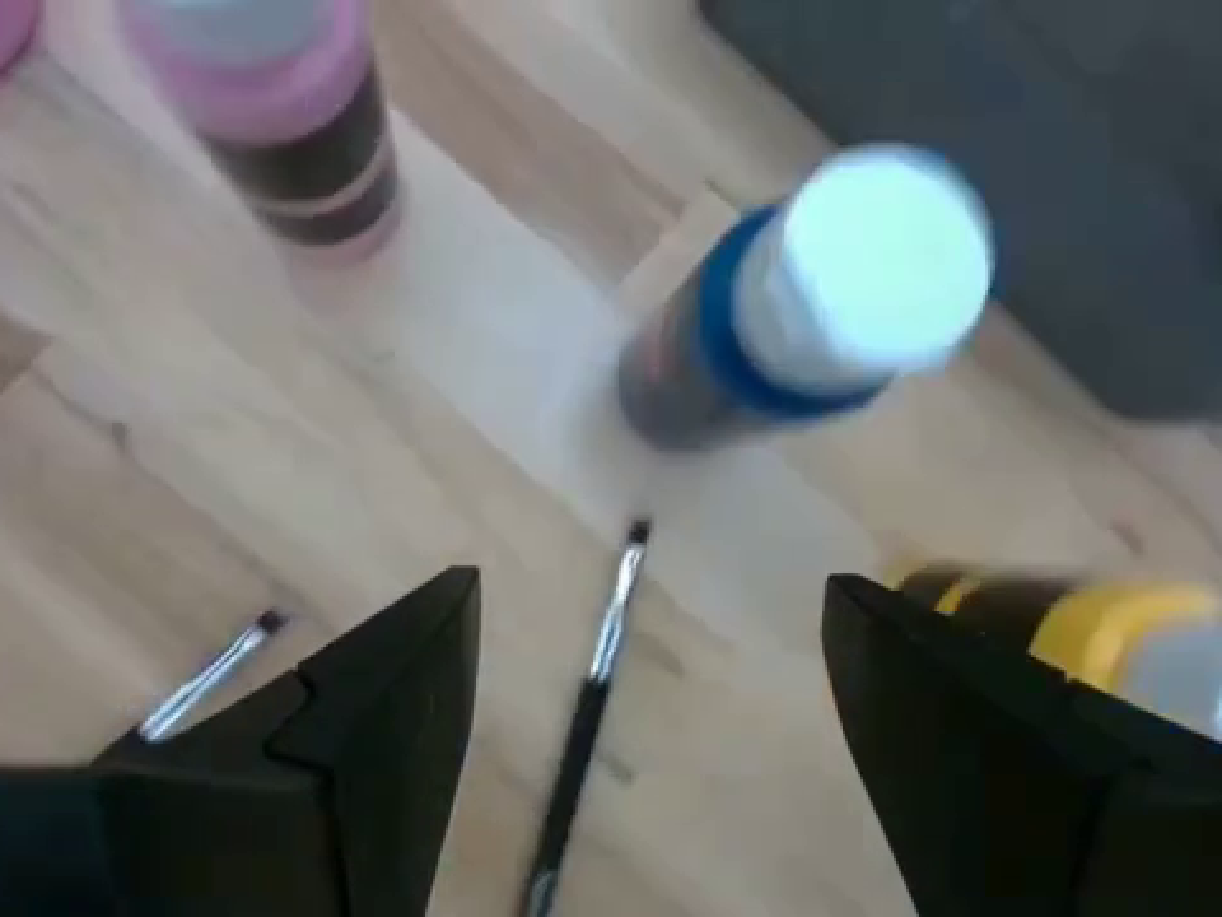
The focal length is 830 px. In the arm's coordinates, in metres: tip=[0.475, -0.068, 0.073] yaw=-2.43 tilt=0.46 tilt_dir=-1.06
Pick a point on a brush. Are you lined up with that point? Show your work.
Brush: at (591, 676)
Where the gripper would land: (589, 574)
Offset right in the image ≈ 0.001 m
Offset up in the image ≈ -0.023 m
Image right, in the arm's axes = (cos(yaw), sin(yaw)) = (cos(-2.43), sin(-2.43)) = (-0.757, -0.653)
Image up, in the arm's axes = (-sin(yaw), cos(yaw)) = (0.653, -0.757)
Move = offset right × image right + offset up × image up = 0.001 × (-0.757, -0.653) + (-0.023) × (0.653, -0.757) = (-0.016, 0.017) m
Goal = tip + move = (0.475, -0.068) + (-0.016, 0.017) = (0.459, -0.051) m
Length of the move = √((-0.016)² + 0.017²) = 0.023 m
Lined up (within 0.02 m)? 0.023 ≥ 0.02, so no
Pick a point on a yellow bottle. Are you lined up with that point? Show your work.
Yellow bottle: at (1164, 648)
Where the gripper would land: (589, 574)
Offset right in the image ≈ 0.078 m
Offset up in the image ≈ -0.008 m
Image right, in the arm's axes = (cos(yaw), sin(yaw)) = (cos(-2.43), sin(-2.43)) = (-0.757, -0.653)
Image up, in the arm's axes = (-sin(yaw), cos(yaw)) = (0.653, -0.757)
Move = offset right × image right + offset up × image up = 0.078 × (-0.757, -0.653) + (-0.008) × (0.653, -0.757) = (-0.064, -0.045) m
Goal = tip + move = (0.475, -0.068) + (-0.064, -0.045) = (0.411, -0.113) m
Length of the move = √((-0.064)² + (-0.045)²) = 0.078 m
Lined up (within 0.02 m)? 0.078 ≥ 0.02, so no
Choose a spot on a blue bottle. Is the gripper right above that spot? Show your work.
Blue bottle: at (798, 304)
Where the gripper would land: (589, 574)
Offset right in the image ≈ 0.014 m
Offset up in the image ≈ 0.037 m
Image right, in the arm's axes = (cos(yaw), sin(yaw)) = (cos(-2.43), sin(-2.43)) = (-0.757, -0.653)
Image up, in the arm's axes = (-sin(yaw), cos(yaw)) = (0.653, -0.757)
Move = offset right × image right + offset up × image up = 0.014 × (-0.757, -0.653) + 0.037 × (0.653, -0.757) = (0.014, -0.037) m
Goal = tip + move = (0.475, -0.068) + (0.014, -0.037) = (0.489, -0.105) m
Length of the move = √(0.014² + (-0.037)²) = 0.040 m
Lined up (within 0.02 m)? 0.040 ≥ 0.02, so no
